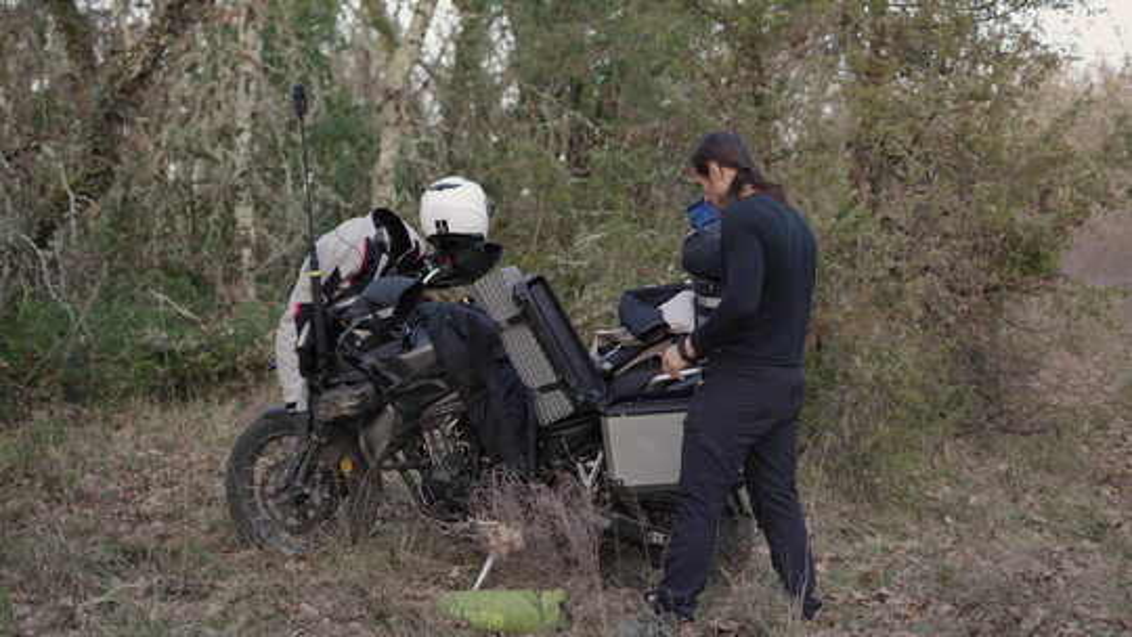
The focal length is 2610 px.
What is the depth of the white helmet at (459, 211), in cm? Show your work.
Opposite edges: (419, 208), (489, 208)
Real span ≈ 29.9 cm
Apparent span = 489 - 419 = 70 px
Distance from the camera = focal length · real span / apparent span = 2610 · 29.9 / 70 = 1114.8 cm
